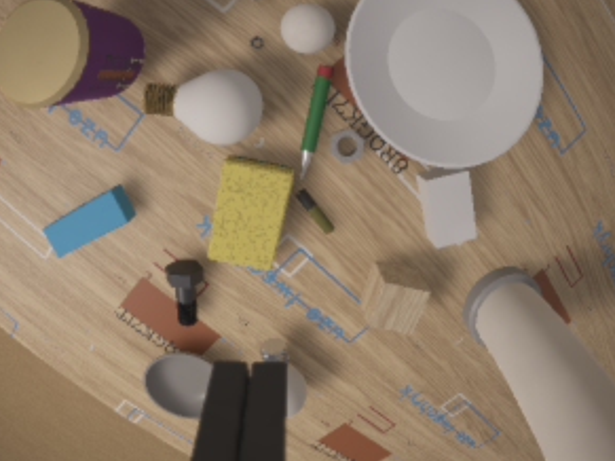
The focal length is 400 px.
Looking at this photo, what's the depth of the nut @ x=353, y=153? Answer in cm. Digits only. 31.9
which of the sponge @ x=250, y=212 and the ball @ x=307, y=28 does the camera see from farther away sponge
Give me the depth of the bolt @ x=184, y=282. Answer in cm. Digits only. 32.9
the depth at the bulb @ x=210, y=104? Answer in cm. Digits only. 25.6
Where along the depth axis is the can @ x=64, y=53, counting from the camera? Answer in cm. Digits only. 18.7
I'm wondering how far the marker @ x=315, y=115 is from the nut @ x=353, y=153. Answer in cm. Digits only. 4.3
